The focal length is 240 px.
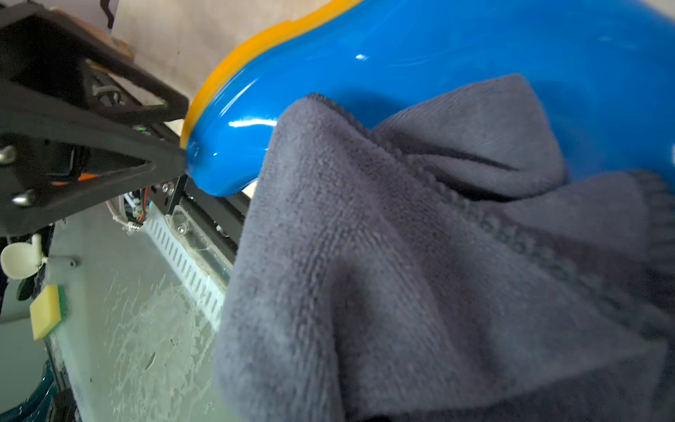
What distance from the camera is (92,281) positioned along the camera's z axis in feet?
1.42

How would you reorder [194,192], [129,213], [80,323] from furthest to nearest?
[80,323]
[129,213]
[194,192]

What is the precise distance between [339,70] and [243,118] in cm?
5.8

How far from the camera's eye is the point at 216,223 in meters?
0.28

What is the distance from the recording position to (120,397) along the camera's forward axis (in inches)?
14.07

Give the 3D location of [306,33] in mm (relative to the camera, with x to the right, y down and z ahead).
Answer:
(-11, -74, 111)

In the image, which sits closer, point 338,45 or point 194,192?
point 338,45

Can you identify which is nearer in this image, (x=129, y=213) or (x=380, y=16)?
(x=380, y=16)

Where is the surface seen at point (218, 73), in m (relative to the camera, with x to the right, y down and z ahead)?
(-0.060, -0.066, 0.129)

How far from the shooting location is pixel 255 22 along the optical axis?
0.815 ft

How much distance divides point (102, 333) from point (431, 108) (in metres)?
0.58

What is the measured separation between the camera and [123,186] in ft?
0.42

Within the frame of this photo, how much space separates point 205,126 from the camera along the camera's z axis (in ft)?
0.45

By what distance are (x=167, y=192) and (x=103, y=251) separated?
242 millimetres

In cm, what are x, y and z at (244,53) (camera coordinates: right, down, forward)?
(-4.4, -7.3, 12.3)

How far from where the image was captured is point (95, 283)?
0.43m

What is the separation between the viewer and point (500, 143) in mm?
79

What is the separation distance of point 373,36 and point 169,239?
329mm

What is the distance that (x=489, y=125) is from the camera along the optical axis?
0.08m

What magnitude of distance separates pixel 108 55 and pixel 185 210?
0.586 feet

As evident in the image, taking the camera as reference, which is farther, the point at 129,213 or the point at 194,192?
the point at 129,213

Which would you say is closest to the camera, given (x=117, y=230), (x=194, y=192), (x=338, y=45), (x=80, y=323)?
(x=338, y=45)

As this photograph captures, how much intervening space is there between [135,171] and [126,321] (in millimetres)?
360
